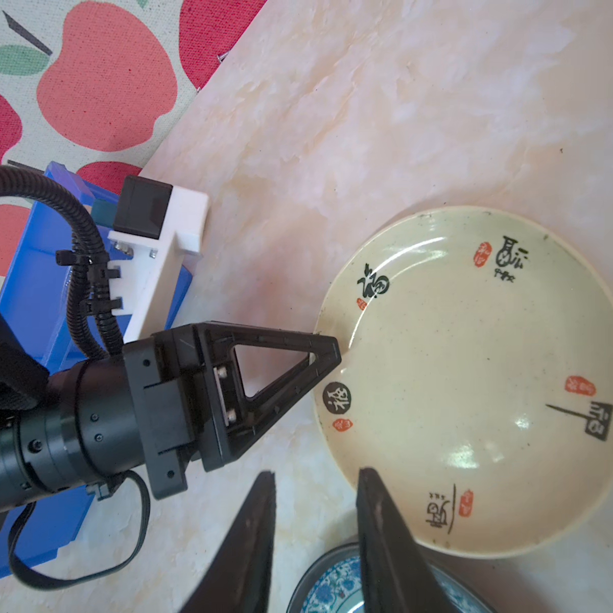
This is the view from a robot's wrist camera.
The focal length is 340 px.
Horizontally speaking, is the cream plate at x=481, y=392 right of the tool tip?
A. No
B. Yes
B
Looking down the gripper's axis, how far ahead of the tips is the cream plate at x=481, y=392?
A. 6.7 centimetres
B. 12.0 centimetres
A
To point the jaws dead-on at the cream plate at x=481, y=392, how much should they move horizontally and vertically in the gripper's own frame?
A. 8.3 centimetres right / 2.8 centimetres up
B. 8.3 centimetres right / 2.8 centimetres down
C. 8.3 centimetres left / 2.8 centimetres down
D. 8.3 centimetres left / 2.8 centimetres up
B
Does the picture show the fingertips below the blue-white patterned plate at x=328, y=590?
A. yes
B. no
B
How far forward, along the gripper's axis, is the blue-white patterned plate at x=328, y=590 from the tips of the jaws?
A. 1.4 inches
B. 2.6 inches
A
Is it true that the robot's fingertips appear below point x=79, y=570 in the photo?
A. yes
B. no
B
